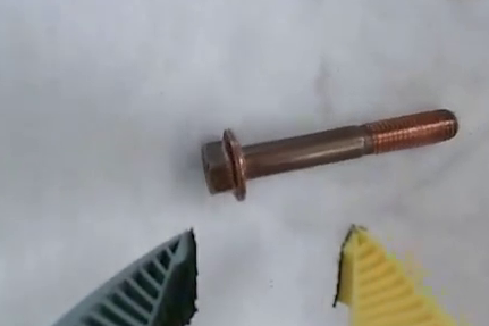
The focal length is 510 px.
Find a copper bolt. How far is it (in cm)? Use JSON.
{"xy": [327, 148], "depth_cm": 14.8}
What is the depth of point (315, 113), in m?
0.156
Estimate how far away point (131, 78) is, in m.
0.152
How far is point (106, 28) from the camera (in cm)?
15.0
